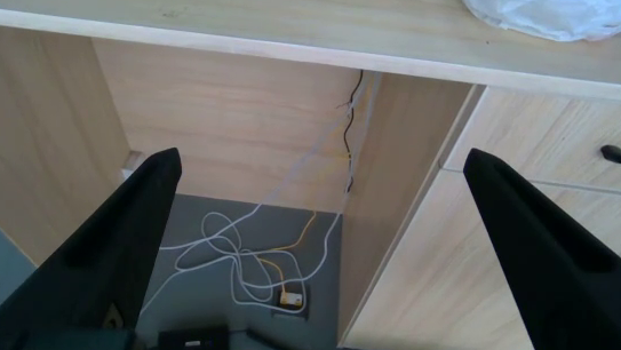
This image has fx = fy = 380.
The picture puts pixel (308, 243) at a depth of 1276mm.
The picture puts pixel (382, 15) at a depth of 428mm.
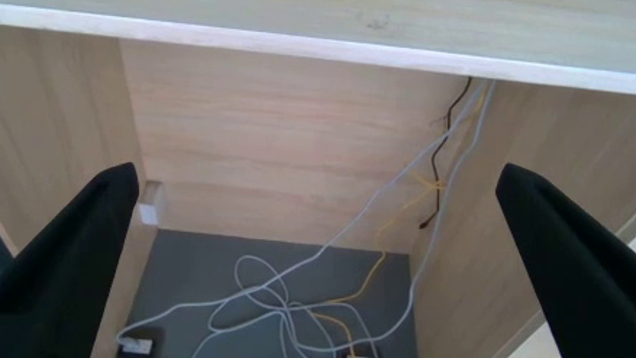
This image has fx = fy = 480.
The picture puts pixel (370, 171) at a depth of 1141mm.
The picture puts pixel (561, 44) at a depth of 413mm.
